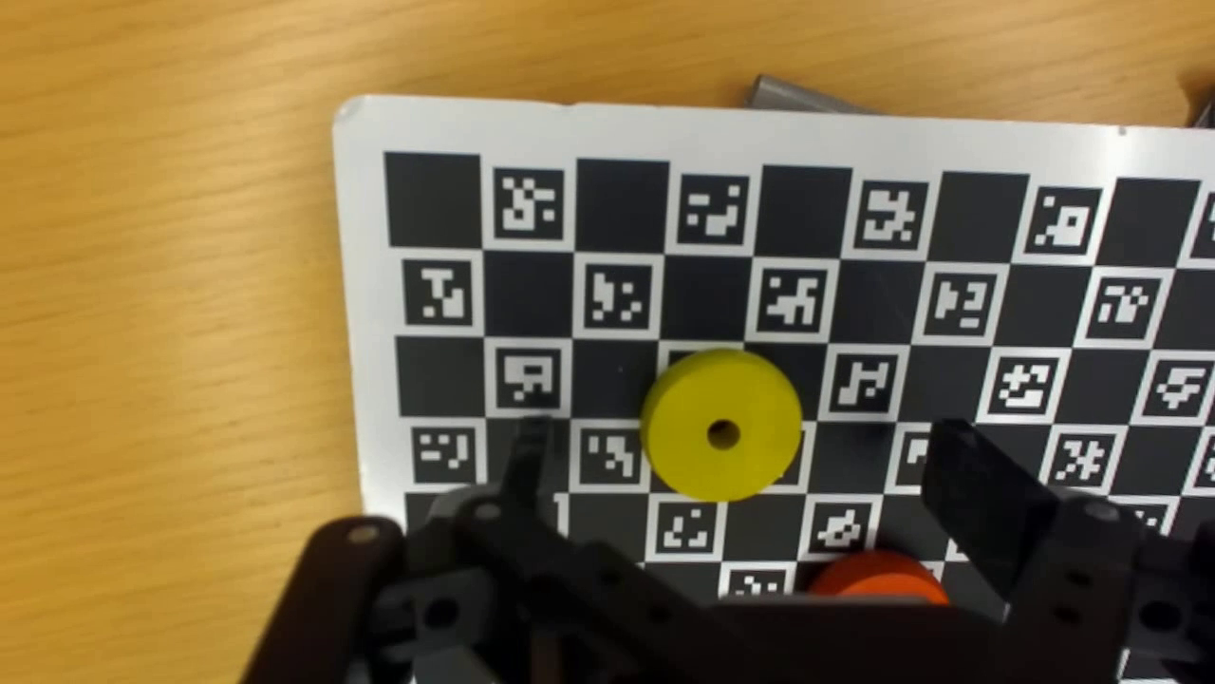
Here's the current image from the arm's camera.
- To find the orange block near [878, 575] in the image after spotting the yellow block near [693, 428], should I look left or right?
- Right
- If someone accidentally deleted half the image and the orange block near [878, 575] survived, which half went, right or left?
- Left
